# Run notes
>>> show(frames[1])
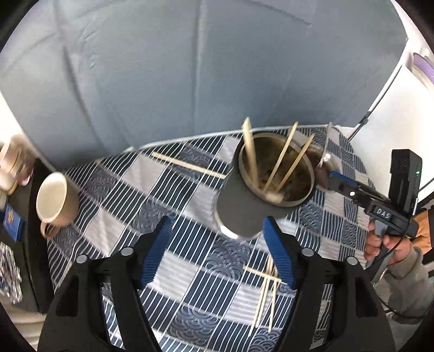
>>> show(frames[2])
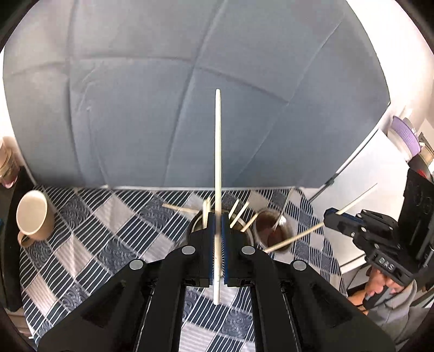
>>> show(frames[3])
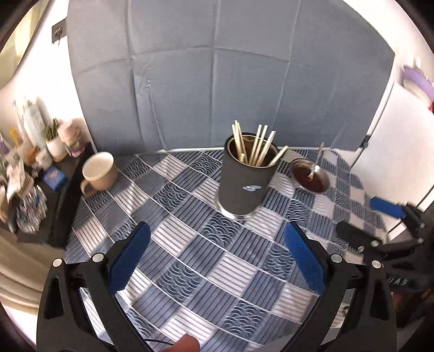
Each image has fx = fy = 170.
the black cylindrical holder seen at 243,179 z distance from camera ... 0.290 m
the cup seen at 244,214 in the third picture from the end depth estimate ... 0.209 m
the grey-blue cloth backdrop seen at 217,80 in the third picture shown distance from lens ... 0.355 m
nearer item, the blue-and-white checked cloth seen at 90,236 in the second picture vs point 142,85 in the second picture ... Point 142,85 in the second picture
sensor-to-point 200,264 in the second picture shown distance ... 0.072 m
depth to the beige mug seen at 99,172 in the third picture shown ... 0.369 m
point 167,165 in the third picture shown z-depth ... 0.475 m
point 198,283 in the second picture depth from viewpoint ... 0.066 m
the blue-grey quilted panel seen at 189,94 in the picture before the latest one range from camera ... 0.233 m
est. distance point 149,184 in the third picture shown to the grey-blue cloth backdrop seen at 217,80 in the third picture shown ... 0.316 m
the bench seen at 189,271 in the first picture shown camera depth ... 0.244 m
